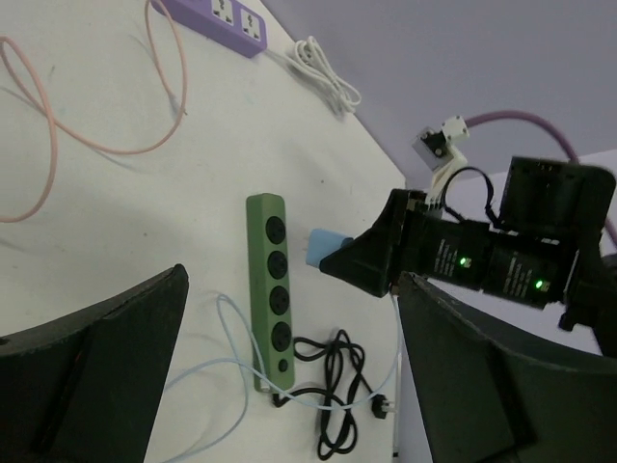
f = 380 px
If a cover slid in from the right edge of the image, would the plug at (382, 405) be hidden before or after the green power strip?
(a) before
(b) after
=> (a)
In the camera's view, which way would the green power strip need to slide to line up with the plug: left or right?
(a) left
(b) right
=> (b)
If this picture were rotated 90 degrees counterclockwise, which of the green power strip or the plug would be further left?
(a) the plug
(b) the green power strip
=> (b)
